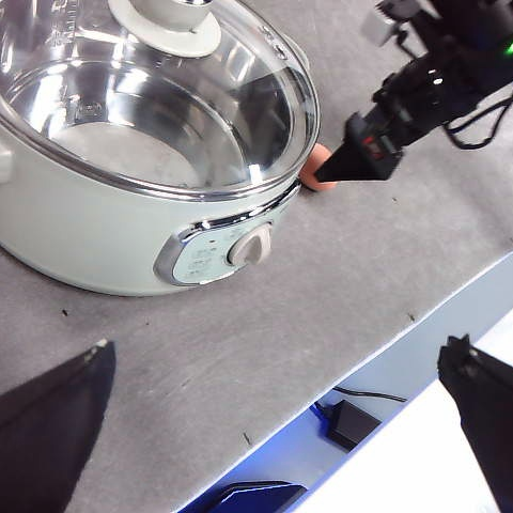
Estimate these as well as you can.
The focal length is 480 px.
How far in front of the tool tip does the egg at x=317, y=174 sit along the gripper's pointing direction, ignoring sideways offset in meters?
0.384 meters.
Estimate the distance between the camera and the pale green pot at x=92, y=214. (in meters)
0.271 meters.
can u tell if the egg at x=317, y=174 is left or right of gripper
Right.
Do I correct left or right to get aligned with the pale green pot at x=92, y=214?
Left.
